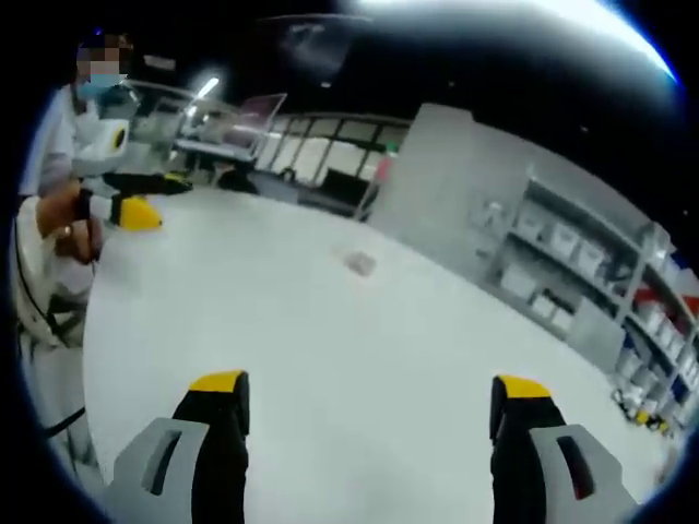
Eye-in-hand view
| the spot at pixel column 228, row 277 z distance from camera | 243 millimeters |
| camera range to the spot at pixel column 538, row 345 | 518 millimeters |
| line length the spot at pixel column 538, row 345 to the spot at pixel column 461, row 341 | 409 millimeters |
| the spot at pixel column 500, row 225 depth from viewpoint | 2171 millimeters |
| camera depth of the spot at pixel column 401, row 427 | 149 millimeters |
| range to the spot at pixel column 461, row 341 | 353 millimeters |
| the spot at pixel column 447, row 225 depth from viewpoint | 2518 millimeters |
| the spot at pixel column 401, row 213 distance to camera | 2829 millimeters |
